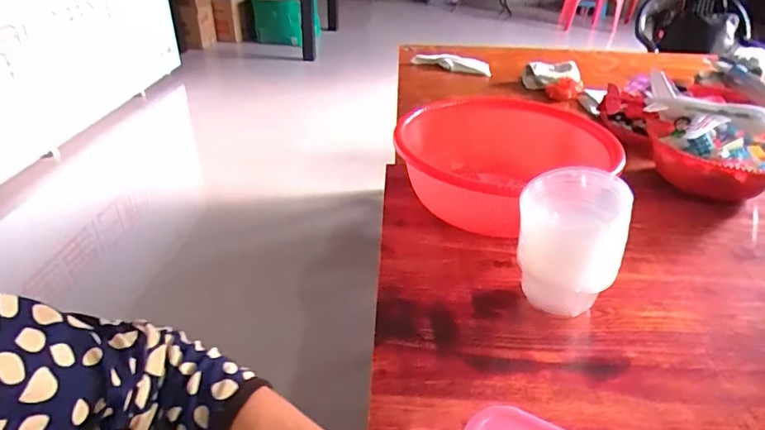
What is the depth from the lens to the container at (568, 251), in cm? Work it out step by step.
Edge pixels: (574, 166), (574, 317)
Real span across the view ≈ 18.4 cm
Span in the image = 317 - 166 = 151 px
Focal length ≈ 490 px
Depth = focal length · real span / span in the image = 490 · 18.4 / 151 = 59.7 cm
